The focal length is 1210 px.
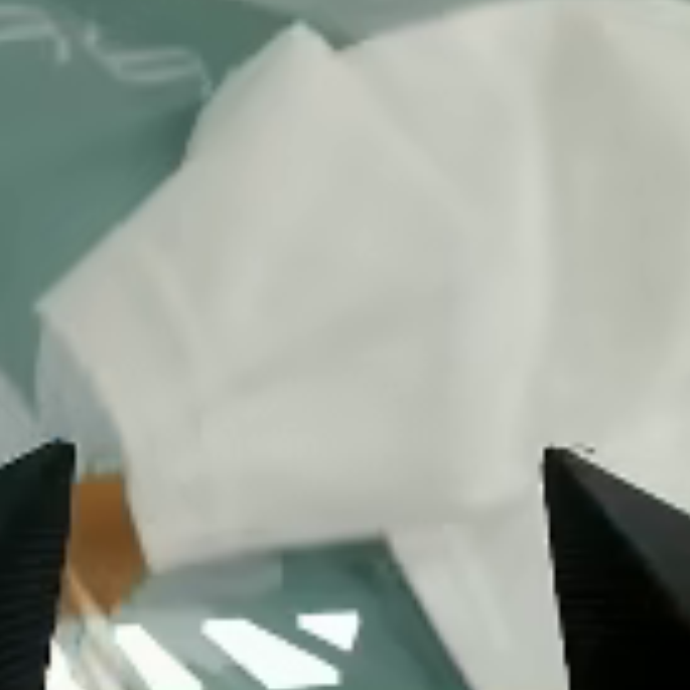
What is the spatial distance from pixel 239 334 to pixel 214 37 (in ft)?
0.222

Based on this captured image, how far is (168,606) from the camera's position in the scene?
0.292m

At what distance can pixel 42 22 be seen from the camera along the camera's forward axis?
0.225 metres

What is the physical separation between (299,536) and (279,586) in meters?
0.015

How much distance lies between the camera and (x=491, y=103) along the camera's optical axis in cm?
30.6

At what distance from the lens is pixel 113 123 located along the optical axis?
24.1cm

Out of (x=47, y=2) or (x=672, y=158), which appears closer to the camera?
(x=47, y=2)

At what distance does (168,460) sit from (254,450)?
2.4 centimetres

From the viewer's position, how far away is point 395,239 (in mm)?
299

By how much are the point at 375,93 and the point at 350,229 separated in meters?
0.033

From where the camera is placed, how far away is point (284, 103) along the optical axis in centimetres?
26.6

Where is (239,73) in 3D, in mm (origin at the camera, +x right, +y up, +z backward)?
(-22, 58, -255)

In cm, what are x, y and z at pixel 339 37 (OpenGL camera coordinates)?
(-0.1, 6.9, -27.1)

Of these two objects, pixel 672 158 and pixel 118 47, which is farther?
pixel 672 158

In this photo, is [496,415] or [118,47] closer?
[118,47]

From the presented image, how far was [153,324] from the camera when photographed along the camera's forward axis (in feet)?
0.858

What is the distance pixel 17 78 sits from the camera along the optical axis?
0.225 meters

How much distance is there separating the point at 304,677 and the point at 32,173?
0.167 meters

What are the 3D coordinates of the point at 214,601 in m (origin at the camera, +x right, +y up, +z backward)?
(-0.032, -0.064, -0.301)

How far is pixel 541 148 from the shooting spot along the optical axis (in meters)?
0.324

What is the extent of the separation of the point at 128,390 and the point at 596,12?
0.536 ft
